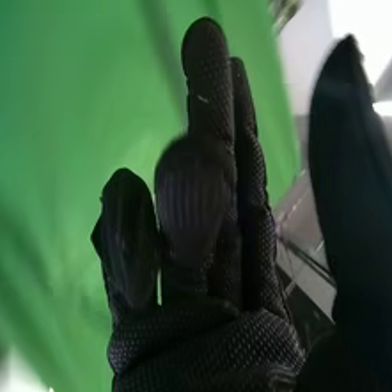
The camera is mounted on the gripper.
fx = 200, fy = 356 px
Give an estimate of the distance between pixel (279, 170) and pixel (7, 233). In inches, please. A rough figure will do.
63 inches

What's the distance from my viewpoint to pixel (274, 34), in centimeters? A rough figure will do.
126 centimeters

